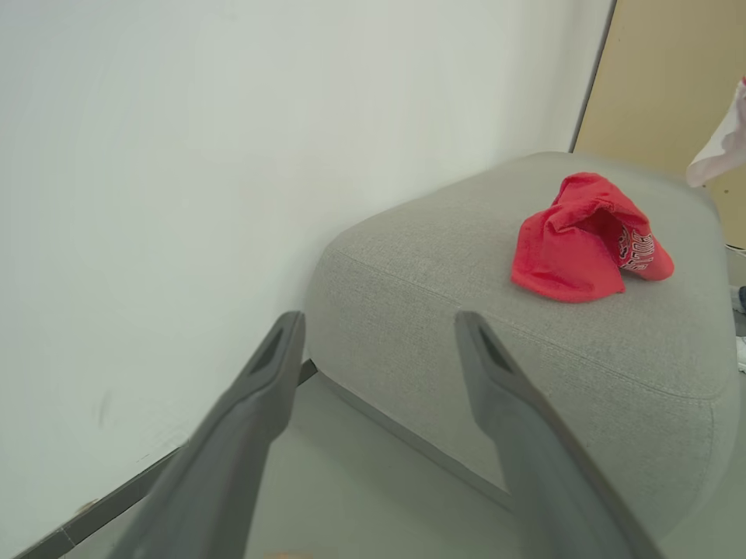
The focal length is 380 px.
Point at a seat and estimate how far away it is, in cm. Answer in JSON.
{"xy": [435, 256], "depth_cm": 52.1}
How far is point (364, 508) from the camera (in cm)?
56.5
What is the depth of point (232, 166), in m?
0.48
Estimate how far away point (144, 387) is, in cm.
49.3
